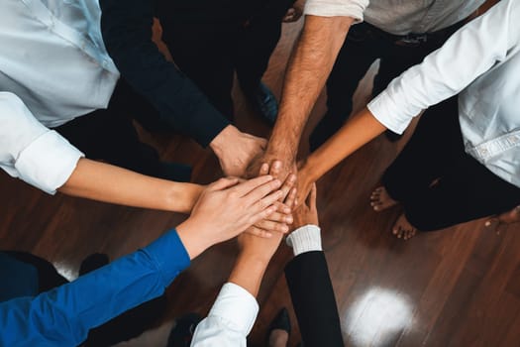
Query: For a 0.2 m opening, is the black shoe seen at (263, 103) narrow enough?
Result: yes
